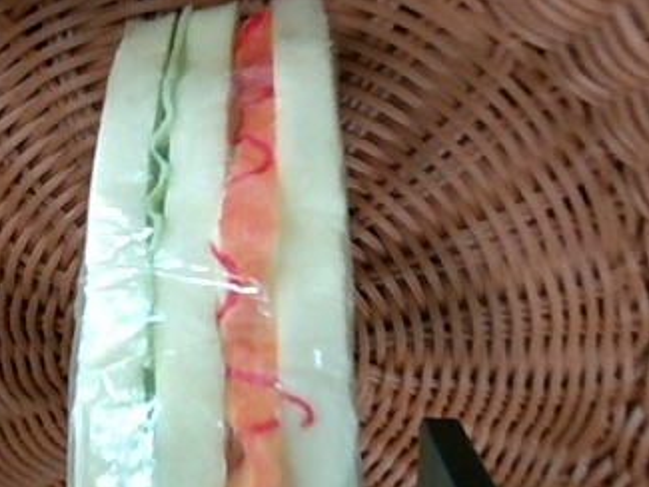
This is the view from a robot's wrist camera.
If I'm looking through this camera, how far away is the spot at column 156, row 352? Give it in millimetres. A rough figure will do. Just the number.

136

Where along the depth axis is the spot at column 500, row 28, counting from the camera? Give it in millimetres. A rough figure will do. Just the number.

182

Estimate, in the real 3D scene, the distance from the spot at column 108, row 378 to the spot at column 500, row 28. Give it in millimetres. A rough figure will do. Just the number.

118

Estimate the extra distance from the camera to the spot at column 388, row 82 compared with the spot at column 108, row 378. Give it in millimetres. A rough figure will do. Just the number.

56

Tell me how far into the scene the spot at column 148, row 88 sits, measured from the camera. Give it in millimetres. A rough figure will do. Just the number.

159

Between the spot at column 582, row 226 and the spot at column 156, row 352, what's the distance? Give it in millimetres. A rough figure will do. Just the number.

118

